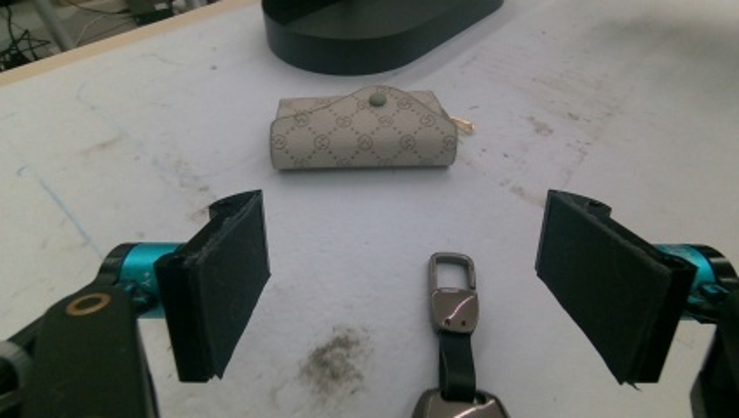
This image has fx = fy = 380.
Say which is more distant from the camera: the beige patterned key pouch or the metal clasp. beige patterned key pouch
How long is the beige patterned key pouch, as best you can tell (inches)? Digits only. 4.4
